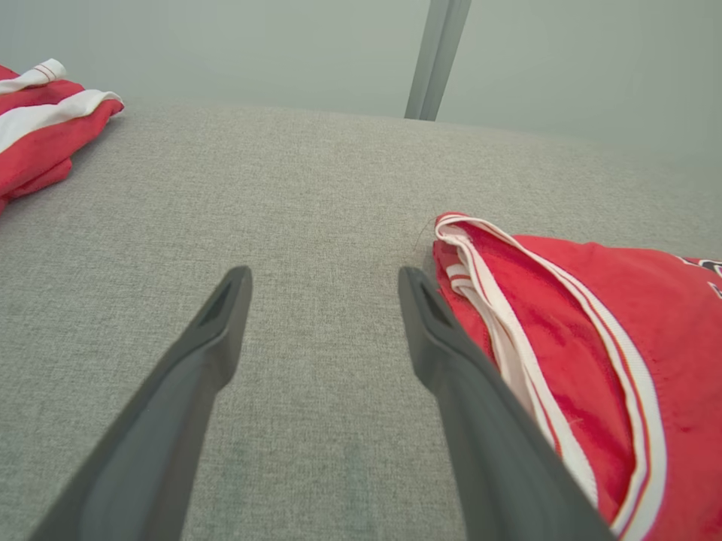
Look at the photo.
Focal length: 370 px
For my depth test, please say which of the jersey @ (623,361) and the spot at pixel (365,75) is the farther object. -> The spot at pixel (365,75)
Let me know the depth of the spot at pixel (701,125). A rough figure will do. -> 81 centimetres
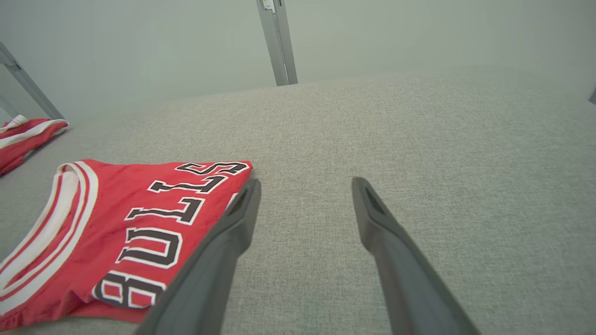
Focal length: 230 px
For my depth test, please say which of the spot at pixel (391,103) and the spot at pixel (86,16) is the farther object. -> The spot at pixel (86,16)
Let me know the depth of the spot at pixel (551,170). A rough figure will do. -> 20 centimetres
